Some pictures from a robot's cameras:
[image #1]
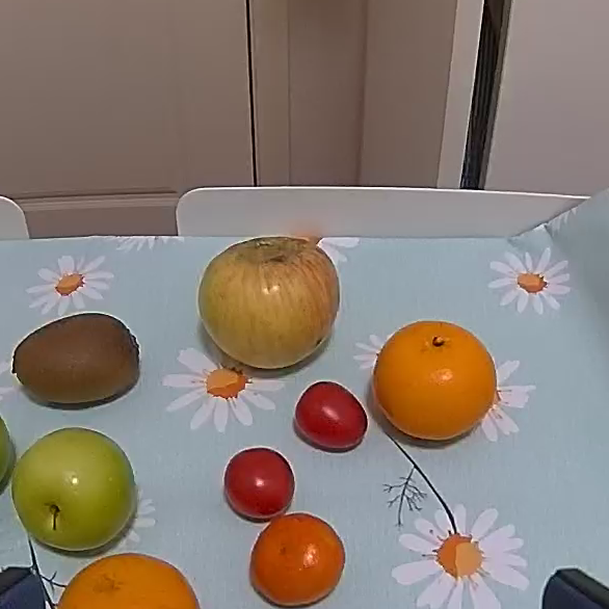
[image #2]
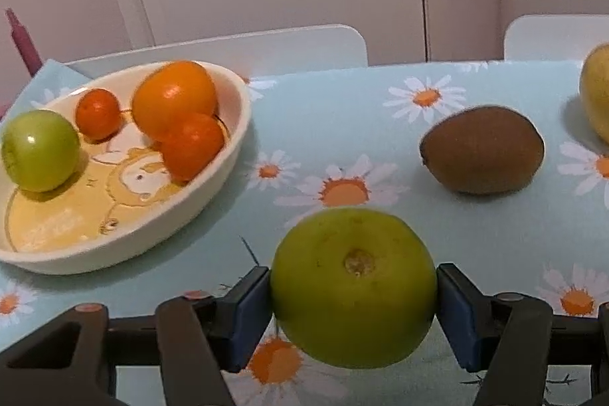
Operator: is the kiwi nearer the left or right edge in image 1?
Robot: left
